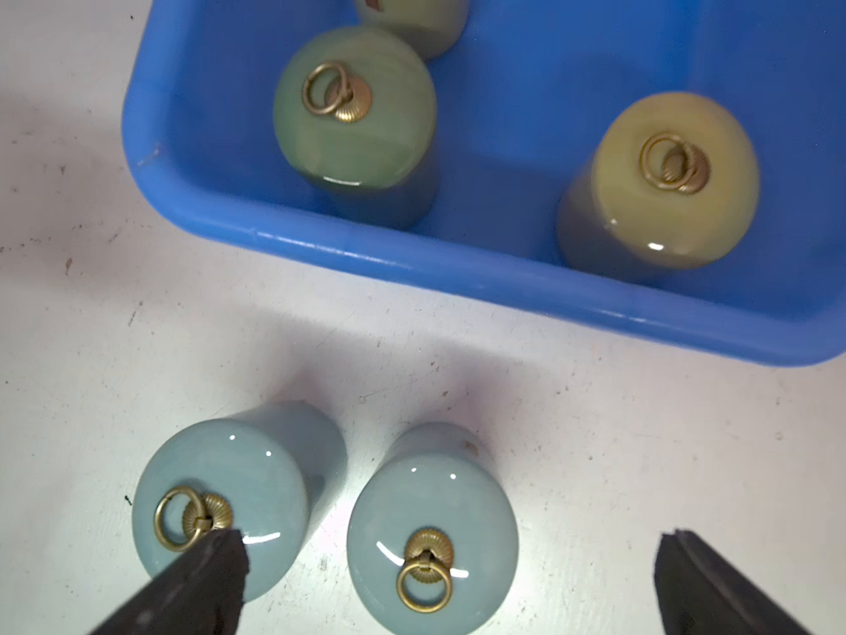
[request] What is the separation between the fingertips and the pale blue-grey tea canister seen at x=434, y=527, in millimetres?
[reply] ~102 millimetres
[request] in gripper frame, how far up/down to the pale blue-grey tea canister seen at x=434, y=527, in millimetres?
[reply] 76 millimetres down
